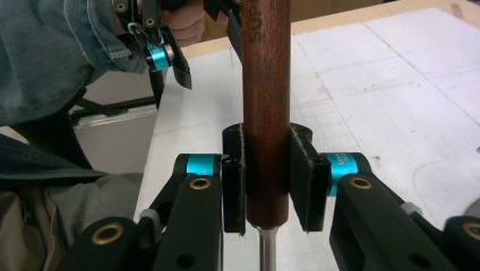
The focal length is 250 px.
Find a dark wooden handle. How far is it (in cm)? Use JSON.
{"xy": [265, 14], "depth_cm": 8.0}
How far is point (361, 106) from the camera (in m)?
0.306
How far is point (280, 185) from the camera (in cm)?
9.5
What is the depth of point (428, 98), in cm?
29.6
